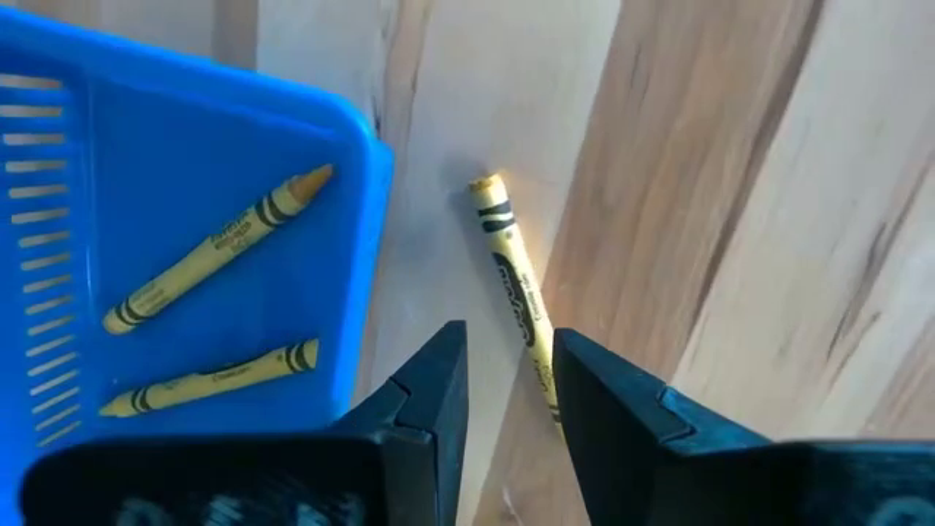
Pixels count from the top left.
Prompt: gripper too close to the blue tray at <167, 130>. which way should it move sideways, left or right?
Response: right

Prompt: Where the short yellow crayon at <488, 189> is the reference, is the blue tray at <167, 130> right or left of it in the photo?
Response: left

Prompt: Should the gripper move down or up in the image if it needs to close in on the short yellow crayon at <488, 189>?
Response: up

